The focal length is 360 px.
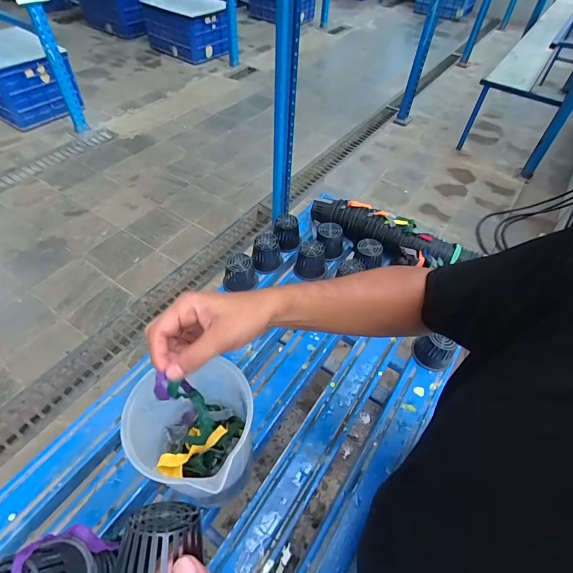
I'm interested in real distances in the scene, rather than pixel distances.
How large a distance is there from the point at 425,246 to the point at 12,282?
191.4 cm

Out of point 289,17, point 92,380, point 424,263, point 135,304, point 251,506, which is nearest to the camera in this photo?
point 251,506

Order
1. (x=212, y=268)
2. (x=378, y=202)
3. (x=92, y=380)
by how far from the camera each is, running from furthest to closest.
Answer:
(x=378, y=202) > (x=212, y=268) > (x=92, y=380)

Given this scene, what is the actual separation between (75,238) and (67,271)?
253 millimetres

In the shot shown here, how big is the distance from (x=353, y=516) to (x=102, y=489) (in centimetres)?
37.9

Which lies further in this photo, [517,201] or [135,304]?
[517,201]

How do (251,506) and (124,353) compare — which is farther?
(124,353)

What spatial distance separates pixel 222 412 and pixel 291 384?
18.4 centimetres

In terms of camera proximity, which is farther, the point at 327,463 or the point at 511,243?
the point at 511,243

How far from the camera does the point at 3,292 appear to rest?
1.749 meters

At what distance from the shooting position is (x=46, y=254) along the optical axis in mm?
1994

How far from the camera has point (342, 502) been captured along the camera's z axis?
54.9cm

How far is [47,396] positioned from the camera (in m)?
1.486

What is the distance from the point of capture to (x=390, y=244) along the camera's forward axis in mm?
851

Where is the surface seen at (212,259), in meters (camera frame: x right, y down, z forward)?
(-0.420, -0.155, 2.047)

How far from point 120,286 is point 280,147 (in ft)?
3.555

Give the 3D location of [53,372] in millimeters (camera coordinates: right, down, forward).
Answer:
(-986, 366, 1536)

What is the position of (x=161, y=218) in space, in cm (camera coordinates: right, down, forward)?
(-74.9, -41.0, 217.4)

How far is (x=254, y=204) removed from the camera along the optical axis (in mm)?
2384

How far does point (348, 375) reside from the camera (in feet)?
2.236

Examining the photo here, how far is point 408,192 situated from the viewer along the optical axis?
8.033 feet

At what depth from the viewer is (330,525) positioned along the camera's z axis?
529mm

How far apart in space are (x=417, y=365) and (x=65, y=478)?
62.6 centimetres
